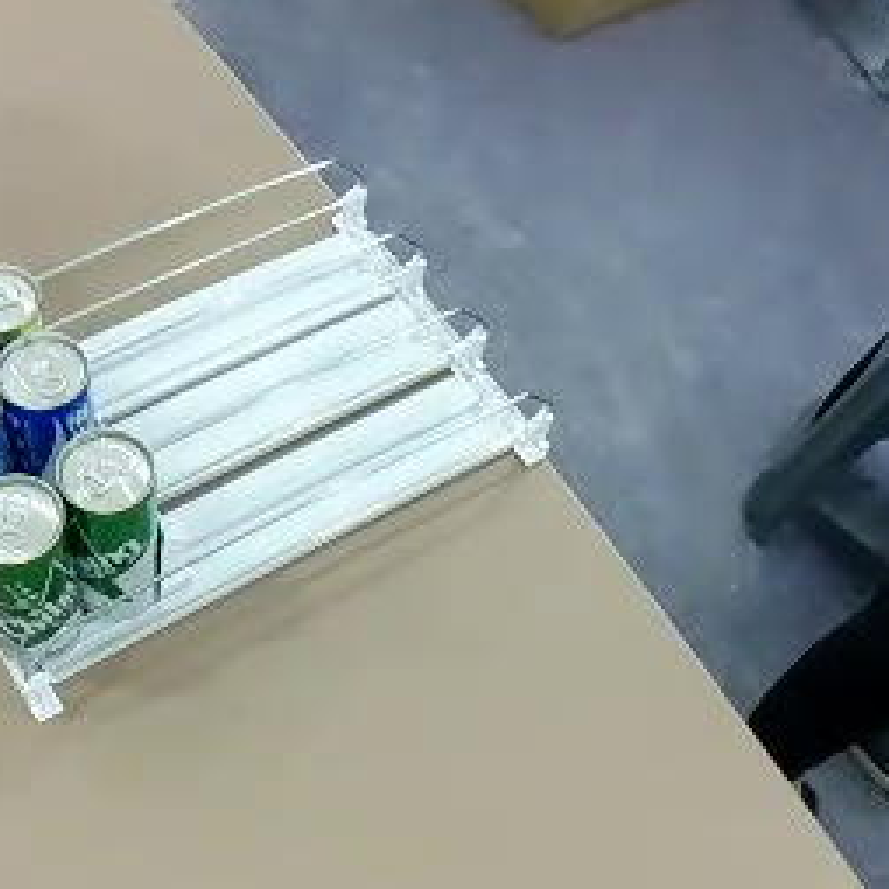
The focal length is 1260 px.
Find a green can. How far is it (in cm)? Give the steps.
Location: (106, 477)
Opposite edges: (68, 523), (155, 508)
Apparent size = sqrt((155 - 68)**2 + (523 - 508)**2) = 88 px
Physical size ~ 4.7 cm
Distance from the camera = focal length * physical size / apparent size = 1260 * 4.7 / 88 = 67.3 cm
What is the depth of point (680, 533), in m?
1.88
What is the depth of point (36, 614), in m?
0.67
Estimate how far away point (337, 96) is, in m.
2.17
